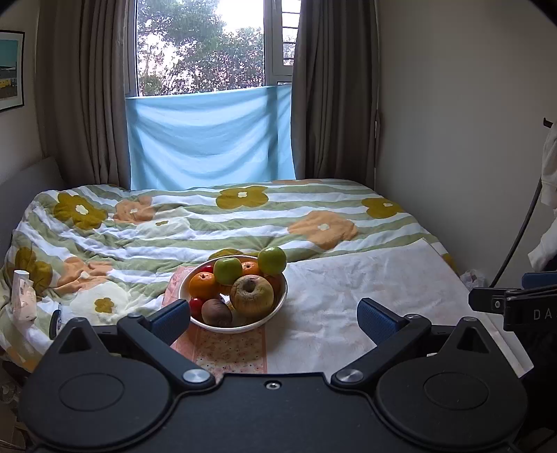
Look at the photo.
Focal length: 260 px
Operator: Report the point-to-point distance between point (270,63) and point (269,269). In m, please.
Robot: 1.51 metres
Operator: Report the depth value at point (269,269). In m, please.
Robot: 0.47 metres
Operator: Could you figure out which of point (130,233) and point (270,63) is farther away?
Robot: point (270,63)
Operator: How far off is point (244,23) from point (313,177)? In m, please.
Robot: 1.18 metres
